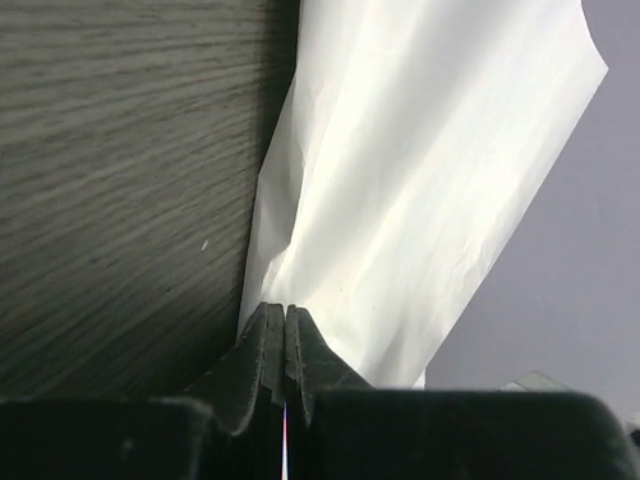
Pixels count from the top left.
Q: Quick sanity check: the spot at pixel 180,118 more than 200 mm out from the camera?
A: No.
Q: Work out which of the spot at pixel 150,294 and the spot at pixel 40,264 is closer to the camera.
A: It looks like the spot at pixel 40,264 is nearer.
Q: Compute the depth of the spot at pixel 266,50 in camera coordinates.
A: Roughly 129 mm.
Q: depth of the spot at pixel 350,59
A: That's 149 mm.
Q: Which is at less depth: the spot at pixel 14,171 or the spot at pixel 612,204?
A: The closer one is the spot at pixel 14,171.
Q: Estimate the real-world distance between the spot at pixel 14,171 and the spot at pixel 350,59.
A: They're about 106 mm apart.
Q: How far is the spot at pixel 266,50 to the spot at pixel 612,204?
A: About 484 mm.
